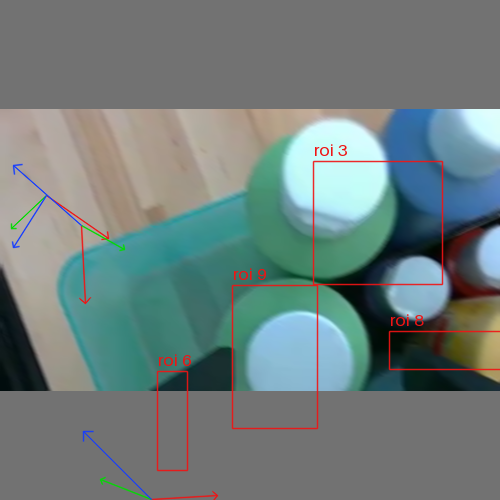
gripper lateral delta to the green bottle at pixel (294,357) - Left 0.009 m
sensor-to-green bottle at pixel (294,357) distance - 0.111 m
